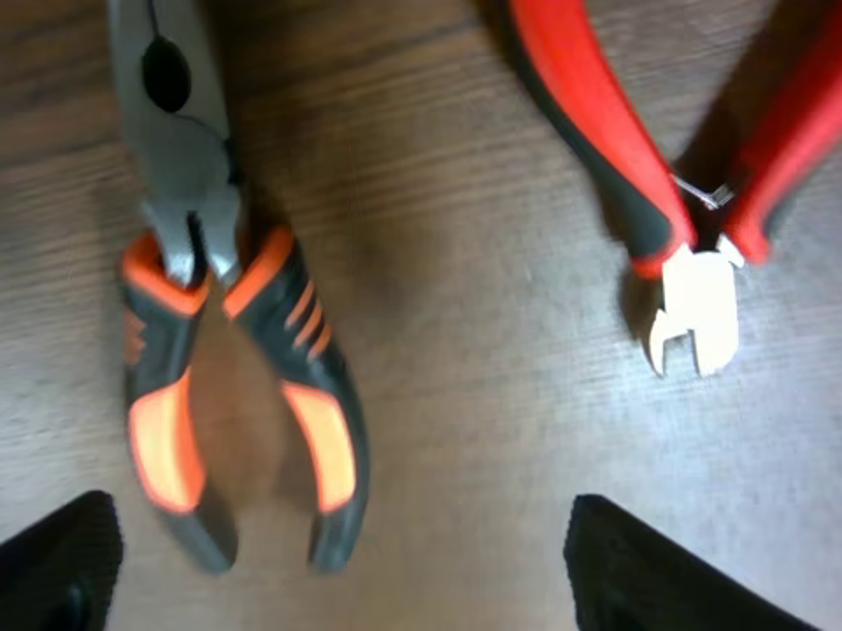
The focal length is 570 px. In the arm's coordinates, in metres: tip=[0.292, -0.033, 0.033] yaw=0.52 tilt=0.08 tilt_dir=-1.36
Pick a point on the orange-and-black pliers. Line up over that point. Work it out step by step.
Orange-and-black pliers: pixel (302, 330)
Going straight down, the gripper lands at: (345, 411)
Error right in the picture ≈ -0.008 m
Error up in the picture ≈ 0.020 m
Picture right, in the arm's axes = (cos(yaw), sin(yaw)) = (cos(0.52), sin(0.52)) = (0.868, 0.497)
Picture up, in the arm's axes = (-sin(yaw), cos(yaw)) = (-0.497, 0.868)
Move = error right · picture right + error up · picture up = -0.008 · (0.868, 0.497) + 0.020 · (-0.497, 0.868) = (-0.017, 0.013) m
New position = tip + move = (0.292, -0.033) + (-0.017, 0.013) = (0.275, -0.020) m
Length of the move = √((-0.017)² + 0.013²) = 0.021 m
Lined up before the move (within 0.02 m)? 0.021 ≥ 0.02, so no
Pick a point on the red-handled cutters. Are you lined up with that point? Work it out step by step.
Red-handled cutters: pixel (681, 209)
Going straight down, the gripper lands at: (345, 411)
Error right in the picture ≈ 0.060 m
Error up in the picture ≈ 0.044 m
Picture right, in the arm's axes = (cos(yaw), sin(yaw)) = (cos(0.52), sin(0.52)) = (0.868, 0.497)
Picture up, in the arm's axes = (-sin(yaw), cos(yaw)) = (-0.497, 0.868)
Move = error right · picture right + error up · picture up = 0.060 · (0.868, 0.497) + 0.044 · (-0.497, 0.868) = (0.030, 0.068) m
New position = tip + move = (0.292, -0.033) + (0.030, 0.068) = (0.322, 0.035) m
Length of the move = √(0.030² + 0.068²) = 0.074 m
Lined up (within 0.02 m)? 0.074 ≥ 0.02, so no
